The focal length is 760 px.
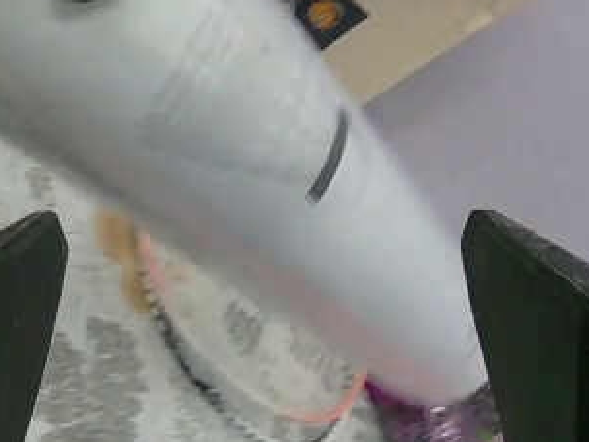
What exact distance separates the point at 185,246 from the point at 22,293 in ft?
0.235

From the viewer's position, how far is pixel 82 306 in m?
0.467

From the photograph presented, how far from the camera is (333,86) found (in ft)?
0.635

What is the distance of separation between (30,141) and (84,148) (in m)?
0.011

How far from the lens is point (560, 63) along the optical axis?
703 millimetres

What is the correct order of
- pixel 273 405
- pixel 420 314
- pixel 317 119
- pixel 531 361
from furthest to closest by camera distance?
pixel 273 405
pixel 420 314
pixel 317 119
pixel 531 361

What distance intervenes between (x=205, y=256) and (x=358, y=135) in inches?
2.03

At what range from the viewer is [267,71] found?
16.4cm

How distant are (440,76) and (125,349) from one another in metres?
0.457

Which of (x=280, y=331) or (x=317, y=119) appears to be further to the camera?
(x=280, y=331)

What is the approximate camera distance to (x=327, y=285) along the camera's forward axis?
22.5cm

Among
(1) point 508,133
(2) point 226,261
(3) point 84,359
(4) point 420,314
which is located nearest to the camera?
(2) point 226,261

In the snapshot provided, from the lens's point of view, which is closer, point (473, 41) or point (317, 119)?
point (317, 119)

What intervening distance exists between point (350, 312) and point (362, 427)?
0.422 m

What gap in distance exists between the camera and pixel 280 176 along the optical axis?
18.1 centimetres

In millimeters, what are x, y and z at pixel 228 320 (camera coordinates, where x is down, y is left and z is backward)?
(70, 48, -556)

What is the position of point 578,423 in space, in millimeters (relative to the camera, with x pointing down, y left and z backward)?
(25, -36, -100)

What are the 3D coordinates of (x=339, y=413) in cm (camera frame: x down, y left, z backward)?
(14.5, -3.3, -60.2)

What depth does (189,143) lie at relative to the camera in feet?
0.519

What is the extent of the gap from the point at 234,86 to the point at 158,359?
1.213 feet

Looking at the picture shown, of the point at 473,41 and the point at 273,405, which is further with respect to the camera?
the point at 473,41

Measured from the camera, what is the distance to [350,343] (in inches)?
10.43

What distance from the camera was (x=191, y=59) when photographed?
0.145m
